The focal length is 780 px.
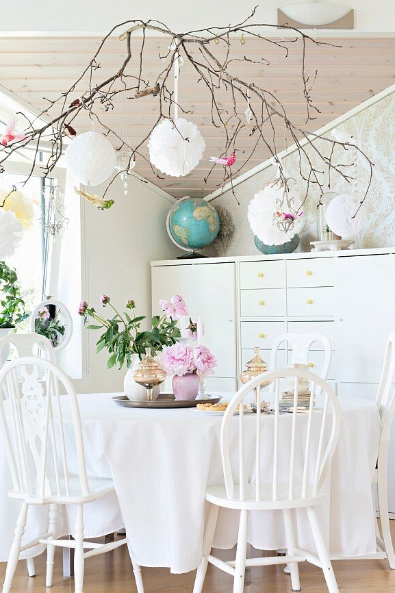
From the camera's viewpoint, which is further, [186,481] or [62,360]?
[62,360]

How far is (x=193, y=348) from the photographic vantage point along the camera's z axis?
11.4 feet

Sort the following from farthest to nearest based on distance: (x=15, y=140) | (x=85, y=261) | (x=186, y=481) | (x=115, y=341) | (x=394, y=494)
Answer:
(x=85, y=261)
(x=394, y=494)
(x=115, y=341)
(x=186, y=481)
(x=15, y=140)

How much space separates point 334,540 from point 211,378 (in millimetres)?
2202

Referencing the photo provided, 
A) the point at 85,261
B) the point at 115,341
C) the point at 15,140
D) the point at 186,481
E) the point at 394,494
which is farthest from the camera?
the point at 85,261

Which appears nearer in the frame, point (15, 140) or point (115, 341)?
point (15, 140)

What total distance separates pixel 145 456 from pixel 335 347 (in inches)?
78.7

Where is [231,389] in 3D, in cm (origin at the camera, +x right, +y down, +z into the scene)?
(23, 62, 520)

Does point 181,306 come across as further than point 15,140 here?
Yes

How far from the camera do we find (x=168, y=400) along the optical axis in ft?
11.5

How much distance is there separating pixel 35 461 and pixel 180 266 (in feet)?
8.92

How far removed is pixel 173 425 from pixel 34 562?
1170 millimetres

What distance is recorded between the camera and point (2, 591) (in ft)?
10.4

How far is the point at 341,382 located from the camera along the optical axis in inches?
183

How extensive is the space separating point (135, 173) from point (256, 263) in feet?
3.88

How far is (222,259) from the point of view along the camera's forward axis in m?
5.26

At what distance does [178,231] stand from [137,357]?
2090 millimetres

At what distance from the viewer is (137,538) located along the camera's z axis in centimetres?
304

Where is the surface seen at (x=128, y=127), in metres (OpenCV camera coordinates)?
(-0.44, -1.08, 5.02)

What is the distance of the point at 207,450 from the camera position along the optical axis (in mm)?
2993

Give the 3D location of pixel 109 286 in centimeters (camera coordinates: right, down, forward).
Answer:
(-61, -7, 539)

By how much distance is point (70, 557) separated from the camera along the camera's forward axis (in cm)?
344

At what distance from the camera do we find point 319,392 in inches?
156
